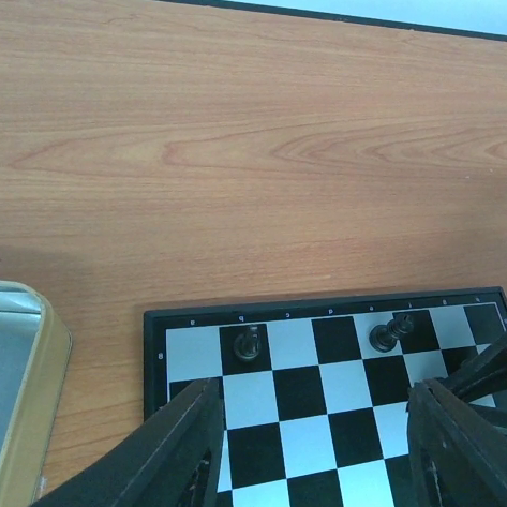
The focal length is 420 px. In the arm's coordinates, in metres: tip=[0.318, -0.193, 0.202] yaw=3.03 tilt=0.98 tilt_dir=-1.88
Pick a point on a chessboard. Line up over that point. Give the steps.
Chessboard: at (315, 434)
Spot straight below the gripper: (232, 458)
Offset right in the picture ≈ 0.050 m
Offset up in the picture ≈ 0.015 m
Picture right, in the arm's axes = (cos(yaw), sin(yaw)) = (cos(3.03), sin(3.03)) = (-0.994, 0.111)
Picture up, in the arm's axes = (-sin(yaw), cos(yaw)) = (-0.111, -0.994)
Move = offset right × picture right + offset up × picture up = 0.050 × (-0.994, 0.111) + 0.015 × (-0.111, -0.994) = (-0.051, -0.009) m
New position = tip + move = (0.318, -0.193) + (-0.051, -0.009) = (0.267, -0.202) m
Distance to move = √((-0.051)² + (-0.009)²) = 0.052 m
Lined up before the move (within 0.02 m)? 0.052 ≥ 0.02, so no
